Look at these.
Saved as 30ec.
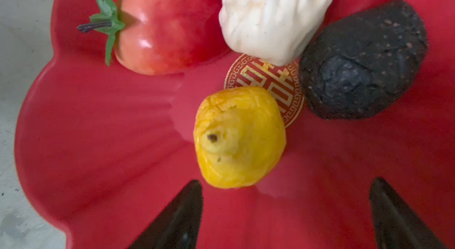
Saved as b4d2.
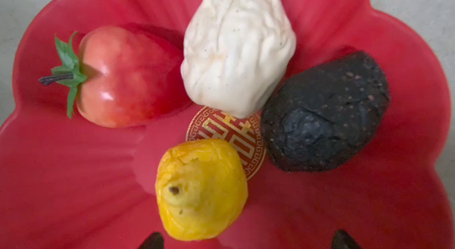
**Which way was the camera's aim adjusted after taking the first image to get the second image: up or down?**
Up.

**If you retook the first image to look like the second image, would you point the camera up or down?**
Up.

